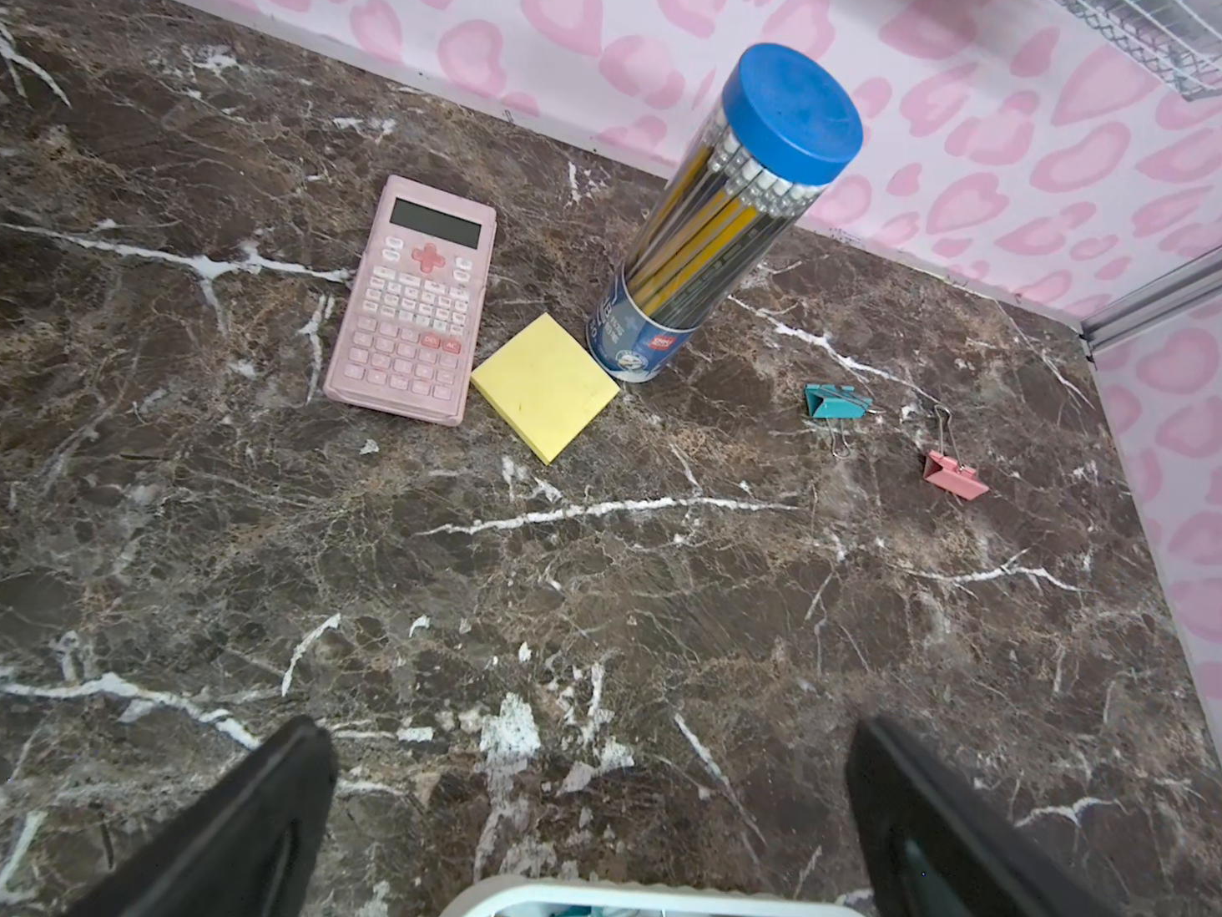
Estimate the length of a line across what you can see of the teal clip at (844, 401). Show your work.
True size ≈ 5.4 cm
Edges: (805, 401), (871, 401)
Size in the image = 871 − 805 = 66 px
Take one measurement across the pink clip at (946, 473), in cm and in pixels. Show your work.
True size ≈ 6.1 cm
Edges: (924, 462), (986, 493)
Size in the image = √((986 − 924)² + (493 − 462)²) = 69 px
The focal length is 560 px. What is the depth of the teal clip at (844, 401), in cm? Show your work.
Depth = focal length × true size / size in the image = 560 × 5.4 / 66 = 45.8 cm
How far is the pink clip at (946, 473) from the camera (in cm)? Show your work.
Depth = focal length × true size / size in the image = 560 × 6.1 / 69 = 49.5 cm
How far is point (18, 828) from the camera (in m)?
0.23
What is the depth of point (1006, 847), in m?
0.07
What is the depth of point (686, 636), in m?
0.36
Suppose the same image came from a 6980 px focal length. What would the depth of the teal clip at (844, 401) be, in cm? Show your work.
Depth = focal length × true size / size in the image = 6980 × 5.4 / 66 = 571.1 cm
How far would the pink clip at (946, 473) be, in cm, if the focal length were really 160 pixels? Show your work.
Depth = focal length × true size / size in the image = 160 × 6.1 / 69 = 14.1 cm
